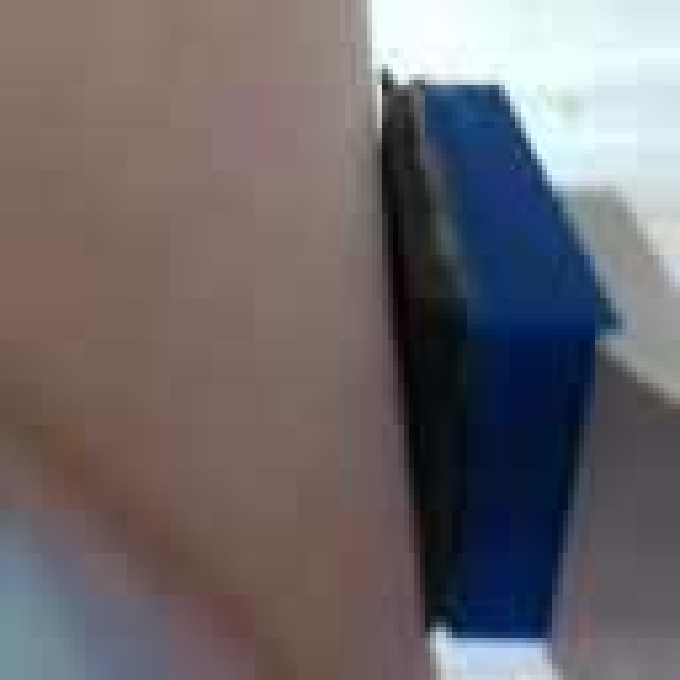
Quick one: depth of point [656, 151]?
From the lens, point [656, 151] is about 216 mm away.
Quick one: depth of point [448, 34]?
From the lens, point [448, 34] is about 200 mm away.
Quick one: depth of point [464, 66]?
From the lens, point [464, 66] is about 204 mm away.
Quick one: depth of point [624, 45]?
From the lens, point [624, 45] is about 201 mm away.
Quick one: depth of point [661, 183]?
From the lens, point [661, 183] is about 221 mm away.
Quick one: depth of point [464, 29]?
From the lens, point [464, 29] is about 199 mm away.
